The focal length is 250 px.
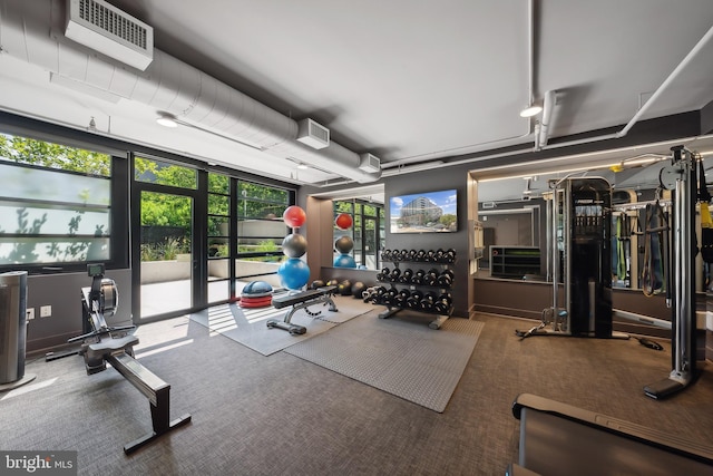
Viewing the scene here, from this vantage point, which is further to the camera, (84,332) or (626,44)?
(84,332)

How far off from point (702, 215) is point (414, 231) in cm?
342

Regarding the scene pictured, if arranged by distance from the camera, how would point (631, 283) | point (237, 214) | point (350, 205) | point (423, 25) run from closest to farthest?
point (423, 25) < point (631, 283) < point (237, 214) < point (350, 205)

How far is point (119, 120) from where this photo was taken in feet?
10.9

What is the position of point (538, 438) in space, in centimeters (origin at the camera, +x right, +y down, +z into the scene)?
(108, 119, 150)

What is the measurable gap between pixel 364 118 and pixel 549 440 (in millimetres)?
3473

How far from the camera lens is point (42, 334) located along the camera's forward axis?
3.20 meters

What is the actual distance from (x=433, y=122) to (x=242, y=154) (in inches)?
129

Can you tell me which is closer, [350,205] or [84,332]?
[84,332]

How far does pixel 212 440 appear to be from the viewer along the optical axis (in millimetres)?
1793

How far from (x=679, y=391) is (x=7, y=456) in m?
5.28

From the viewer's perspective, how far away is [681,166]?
2.45 meters

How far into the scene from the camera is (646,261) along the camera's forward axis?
295 cm

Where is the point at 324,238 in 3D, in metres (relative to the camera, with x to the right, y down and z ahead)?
(-0.88, 0.00, 7.05)

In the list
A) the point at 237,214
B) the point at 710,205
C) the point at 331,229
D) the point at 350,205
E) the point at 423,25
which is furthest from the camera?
the point at 350,205

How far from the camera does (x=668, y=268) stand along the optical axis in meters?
2.68

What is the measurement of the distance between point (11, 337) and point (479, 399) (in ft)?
14.7

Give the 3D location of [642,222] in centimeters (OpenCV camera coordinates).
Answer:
(550, -30, 488)

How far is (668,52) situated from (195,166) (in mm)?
6337

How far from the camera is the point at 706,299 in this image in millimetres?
3023

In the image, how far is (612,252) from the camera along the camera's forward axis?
356 centimetres

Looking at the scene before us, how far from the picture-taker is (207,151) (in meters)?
4.39

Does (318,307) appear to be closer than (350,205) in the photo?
Yes
